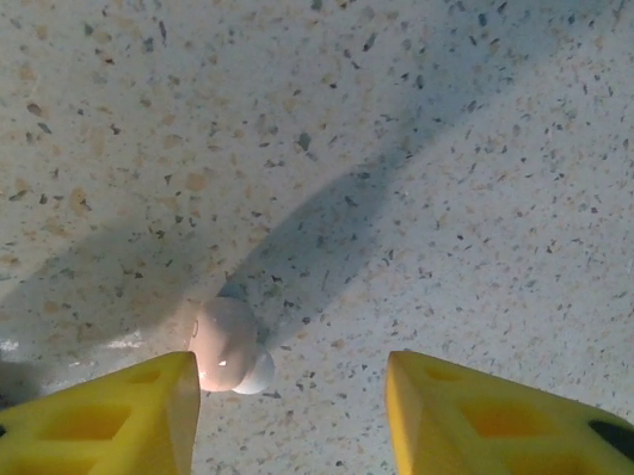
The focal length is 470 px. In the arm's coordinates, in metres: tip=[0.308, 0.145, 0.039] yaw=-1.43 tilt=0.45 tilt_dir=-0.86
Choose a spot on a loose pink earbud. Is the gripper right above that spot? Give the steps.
Loose pink earbud: pixel (225, 341)
Spot straight below the gripper: (263, 336)
Error right in the image ≈ -0.010 m
Error up in the image ≈ 0.001 m
Image right, in the arm's axes = (cos(yaw), sin(yaw)) = (cos(-1.43), sin(-1.43)) = (0.140, -0.990)
Image up, in the arm's axes = (-sin(yaw), cos(yaw)) = (0.990, 0.140)
Move = error right · image right + error up · image up = -0.010 · (0.140, -0.990) + 0.001 · (0.990, 0.140) = (0.000, 0.010) m
Goal = tip + move = (0.308, 0.145) + (0.000, 0.010) = (0.308, 0.155) m
Distance to move = √(0.000² + 0.010²) = 0.010 m
Lined up (within 0.02 m)? 0.010 < 0.02, so yes
